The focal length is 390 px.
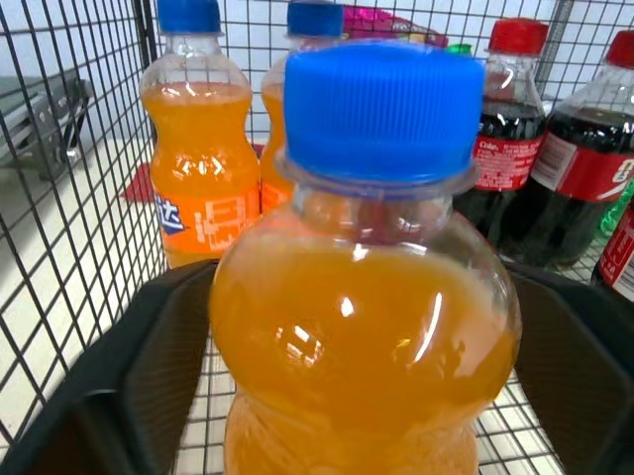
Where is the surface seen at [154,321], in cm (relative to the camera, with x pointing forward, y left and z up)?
(6.4, 2.7, -1.4)

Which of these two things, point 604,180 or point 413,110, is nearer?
point 413,110

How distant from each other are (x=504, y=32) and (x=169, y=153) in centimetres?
19.7

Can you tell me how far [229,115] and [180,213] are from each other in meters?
0.06

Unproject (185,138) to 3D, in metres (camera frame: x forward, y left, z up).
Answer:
(0.200, 0.067, 0.052)

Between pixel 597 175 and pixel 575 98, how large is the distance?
0.05 metres

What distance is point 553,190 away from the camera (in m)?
0.26

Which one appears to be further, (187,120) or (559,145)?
(559,145)

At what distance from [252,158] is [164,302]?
16.3 centimetres

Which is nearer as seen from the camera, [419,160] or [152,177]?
[419,160]

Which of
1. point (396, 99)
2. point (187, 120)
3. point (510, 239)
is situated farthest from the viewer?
point (510, 239)

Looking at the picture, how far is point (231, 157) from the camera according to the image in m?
0.21

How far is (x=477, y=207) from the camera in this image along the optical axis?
0.839 feet

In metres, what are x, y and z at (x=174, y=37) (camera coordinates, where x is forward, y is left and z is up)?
(0.185, 0.068, 0.097)

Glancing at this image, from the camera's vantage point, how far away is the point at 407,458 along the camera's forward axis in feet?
0.26

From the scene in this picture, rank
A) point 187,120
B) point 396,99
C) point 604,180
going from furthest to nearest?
point 604,180, point 187,120, point 396,99

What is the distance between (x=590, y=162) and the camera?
0.779 feet

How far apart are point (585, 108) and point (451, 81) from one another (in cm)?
23.6

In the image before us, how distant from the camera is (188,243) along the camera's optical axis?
0.22m

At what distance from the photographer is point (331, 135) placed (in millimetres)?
60

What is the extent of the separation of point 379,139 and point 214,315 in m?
0.04

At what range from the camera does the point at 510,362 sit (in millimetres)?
75

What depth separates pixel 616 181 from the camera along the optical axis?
240 mm
